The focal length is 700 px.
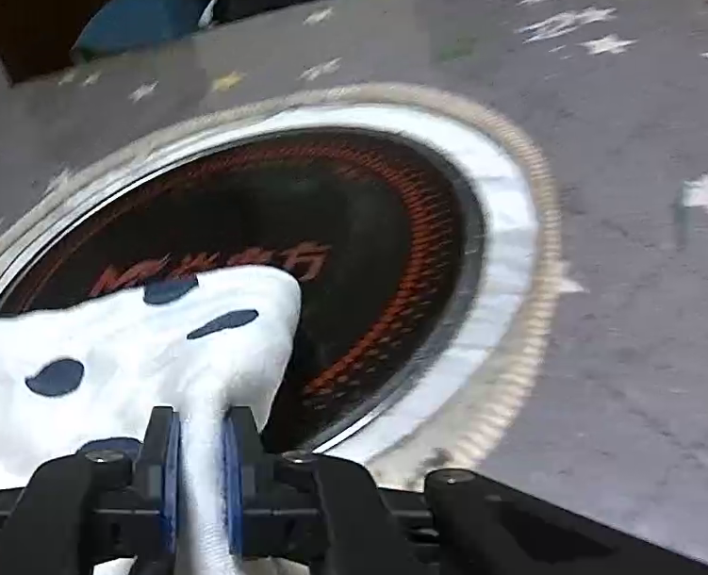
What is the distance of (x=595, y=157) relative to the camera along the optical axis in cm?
27.5

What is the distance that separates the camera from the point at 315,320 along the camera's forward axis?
0.252 meters

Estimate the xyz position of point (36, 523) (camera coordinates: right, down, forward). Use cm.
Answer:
(-3.5, 2.8, 7.1)

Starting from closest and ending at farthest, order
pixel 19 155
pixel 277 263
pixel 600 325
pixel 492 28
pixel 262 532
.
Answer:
pixel 262 532, pixel 600 325, pixel 277 263, pixel 492 28, pixel 19 155

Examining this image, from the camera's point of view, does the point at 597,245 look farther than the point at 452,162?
No

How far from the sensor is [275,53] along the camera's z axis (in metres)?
0.477

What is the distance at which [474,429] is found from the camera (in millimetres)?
193

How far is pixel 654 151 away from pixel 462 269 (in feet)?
0.326

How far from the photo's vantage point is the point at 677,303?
202 millimetres

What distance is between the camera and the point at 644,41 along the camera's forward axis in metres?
0.341

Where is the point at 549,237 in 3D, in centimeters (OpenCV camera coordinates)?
(7.2, -1.7, 24.8)

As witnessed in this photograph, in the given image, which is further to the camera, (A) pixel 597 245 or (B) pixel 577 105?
(B) pixel 577 105

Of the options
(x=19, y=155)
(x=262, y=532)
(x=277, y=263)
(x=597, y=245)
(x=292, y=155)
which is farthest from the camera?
(x=19, y=155)

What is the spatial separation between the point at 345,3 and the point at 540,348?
15.77 inches

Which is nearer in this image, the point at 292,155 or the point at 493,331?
the point at 493,331

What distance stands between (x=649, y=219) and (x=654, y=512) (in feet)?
0.385

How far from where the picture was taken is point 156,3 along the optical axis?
139.5 cm

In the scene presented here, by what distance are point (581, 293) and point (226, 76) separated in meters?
0.331

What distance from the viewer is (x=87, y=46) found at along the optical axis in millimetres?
1385

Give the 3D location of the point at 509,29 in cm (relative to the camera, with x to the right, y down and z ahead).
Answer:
(9.9, -15.2, 39.7)

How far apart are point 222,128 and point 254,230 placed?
0.120 metres

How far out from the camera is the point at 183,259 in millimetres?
308

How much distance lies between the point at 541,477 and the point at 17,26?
284.6 cm
